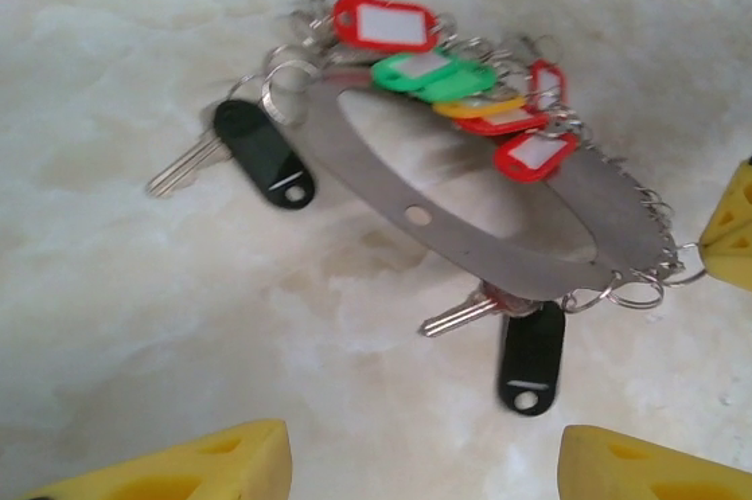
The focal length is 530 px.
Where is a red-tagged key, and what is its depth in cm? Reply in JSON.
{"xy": [374, 23], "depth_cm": 22.2}
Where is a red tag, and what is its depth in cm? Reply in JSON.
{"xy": [518, 120], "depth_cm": 21.9}
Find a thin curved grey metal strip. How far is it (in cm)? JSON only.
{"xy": [528, 274], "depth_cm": 17.5}
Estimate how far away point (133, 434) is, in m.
0.145
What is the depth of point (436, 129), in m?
0.243
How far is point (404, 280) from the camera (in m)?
0.203
